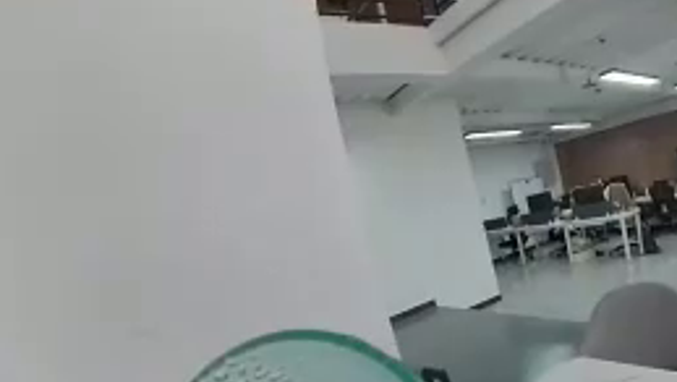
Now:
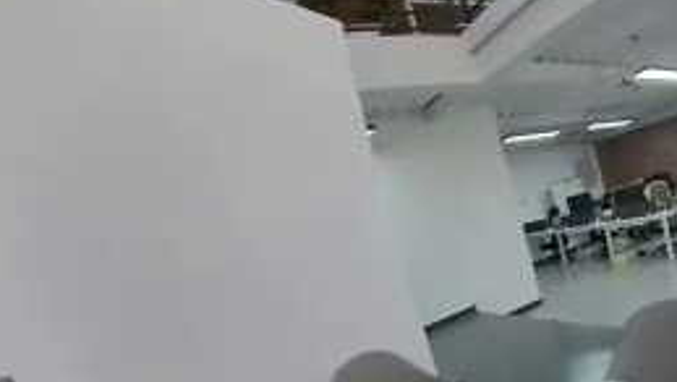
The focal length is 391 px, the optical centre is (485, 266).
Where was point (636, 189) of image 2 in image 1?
[596, 190]
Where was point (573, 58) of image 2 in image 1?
[540, 57]
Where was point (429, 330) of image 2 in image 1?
[394, 321]
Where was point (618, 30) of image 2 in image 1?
[586, 31]
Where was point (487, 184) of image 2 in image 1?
[449, 179]
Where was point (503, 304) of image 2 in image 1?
[462, 299]
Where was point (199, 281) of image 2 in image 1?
[155, 256]
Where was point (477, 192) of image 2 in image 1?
[438, 186]
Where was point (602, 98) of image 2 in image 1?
[565, 99]
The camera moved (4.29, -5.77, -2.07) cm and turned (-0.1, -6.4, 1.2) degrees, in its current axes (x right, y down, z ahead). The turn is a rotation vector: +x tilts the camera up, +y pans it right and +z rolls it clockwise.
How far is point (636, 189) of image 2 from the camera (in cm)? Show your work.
Match in image 1: (596, 190)
Lens distortion: small
Corrected for the turn = (596, 190) rotated by (0.1, 6.4, -1.2) degrees = (643, 183)
Parallax in x = 643 - 636 = 7 px, too small to triangulate
Depth: about 581.2 cm
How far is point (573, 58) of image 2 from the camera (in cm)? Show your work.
Match in image 1: (540, 57)
Lens distortion: too large to triangulate
Depth: about 405.1 cm
